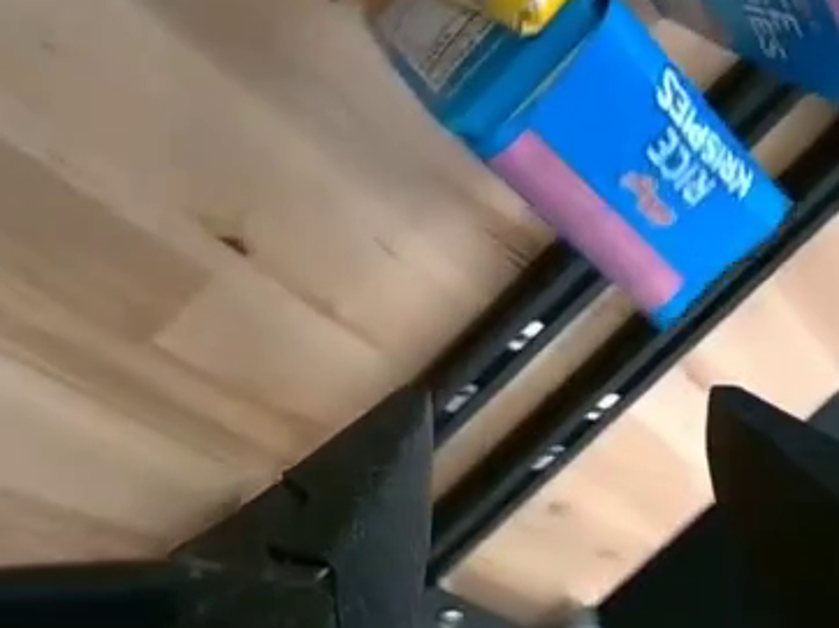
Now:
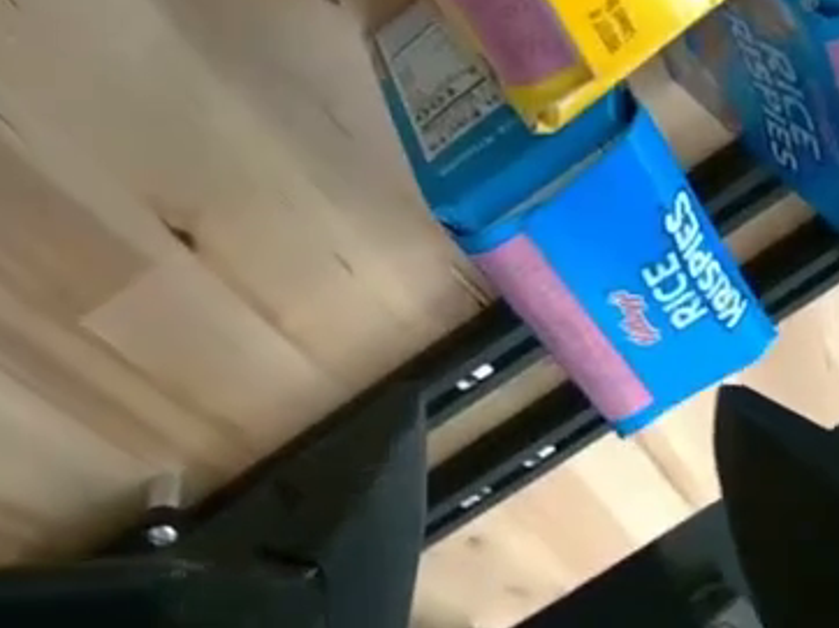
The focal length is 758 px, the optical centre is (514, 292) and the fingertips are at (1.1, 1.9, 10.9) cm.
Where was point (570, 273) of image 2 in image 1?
[581, 162]
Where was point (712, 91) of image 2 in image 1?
[698, 8]
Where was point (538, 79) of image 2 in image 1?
out of view
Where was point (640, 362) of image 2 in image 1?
[664, 244]
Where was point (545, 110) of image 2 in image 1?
[526, 8]
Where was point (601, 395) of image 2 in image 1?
[633, 285]
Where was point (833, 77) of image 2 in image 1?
out of view
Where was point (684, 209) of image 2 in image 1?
[673, 86]
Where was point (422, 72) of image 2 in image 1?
[421, 31]
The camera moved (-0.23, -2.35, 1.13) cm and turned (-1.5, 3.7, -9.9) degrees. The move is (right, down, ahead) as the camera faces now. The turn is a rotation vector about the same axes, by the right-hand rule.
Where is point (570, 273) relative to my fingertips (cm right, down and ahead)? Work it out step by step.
Match in image 1: (581, 162)
Lens distortion: small
With the camera's turn undone = (581, 162) rotated by (1.5, -3.7, 9.9) degrees = (555, 151)
Disparity in y = 151 - 273 = -122 px
Pixels from centre = 151 - 292 = -141 px
Depth = (focal length * move down - pixels from centre * move ahead) / disparity = (758 * (-2.35) - (-141) * 1.13) / (-122) = (-1781.3 - (-159.33)) / (-122) = -1621.97 / (-122) = 13.3 cm
Right of the camera = (x - centre x) * depth / focal length = (570 - 514) * 13.3 / 758 = 1.0 cm
Down from the camera = (y - centre y) * depth / focal length = (273 - 292) * 13.3 / 758 = -0.3 cm
Offset = (right, down, depth) - fingertips = (1.0, -0.3, 13.3) - (1.1, 1.9, 10.9) = (-0.1, -2.2, 2.4) cm
Would closing now pinch that exact spot? no
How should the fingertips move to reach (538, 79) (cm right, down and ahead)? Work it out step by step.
Match in image 1: out of view, so can't triangulate
Depth by eye ≈ 11.2 cm
Right of the camera = (x - centre x) * depth / focal length = (538 - 514) * 11.2 / 758 = 0.4 cm
Down from the camera = (y - centre y) * depth / focal length = (79 - 292) * 11.2 / 758 = -3.1 cm
Offset = (right, down, depth) - fingertips = (0.4, -3.1, 11.2) - (1.1, 1.9, 10.9) = (-0.7, -5.0, 0.3) cm
Would closing now pinch that exact spot? no
